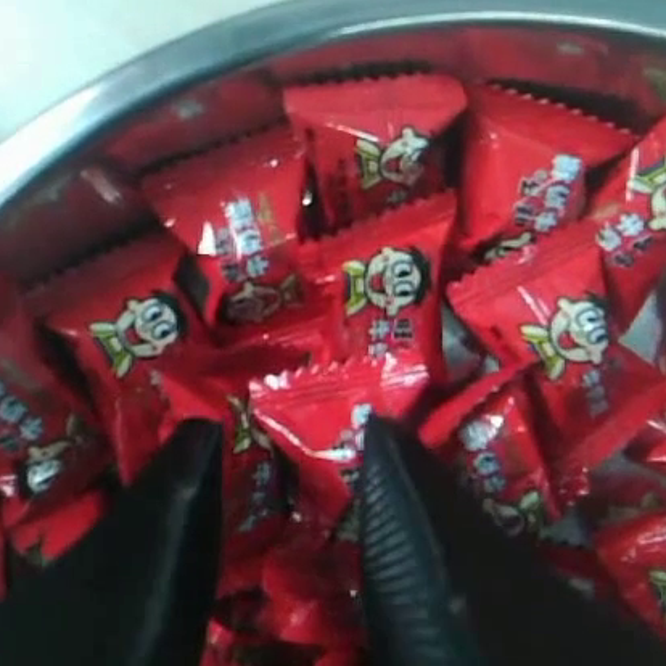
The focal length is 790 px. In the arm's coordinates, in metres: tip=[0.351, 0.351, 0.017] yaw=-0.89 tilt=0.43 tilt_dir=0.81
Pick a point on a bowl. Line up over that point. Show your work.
Bowl: at (623, 50)
Spot straight below the gripper: (296, 457)
Error right in the picture: about 0.051 m
Error up in the picture: about 0.066 m
Picture right, in the arm's axes = (cos(yaw), sin(yaw)) = (cos(-0.89), sin(-0.89)) = (0.629, -0.777)
Picture up, in the arm's axes = (-sin(yaw), cos(yaw)) = (0.777, 0.629)
Move = error right * picture right + error up * picture up = 0.051 * (0.629, -0.777) + 0.066 * (0.777, 0.629) = (0.083, 0.002) m
New position = tip + move = (0.351, 0.351) + (0.083, 0.002) = (0.434, 0.353) m
Distance to move = sqrt(0.083^2 + 0.002^2) = 0.083 m
Already lined up (within 0.02 m)? 0.083 >= 0.02, so no
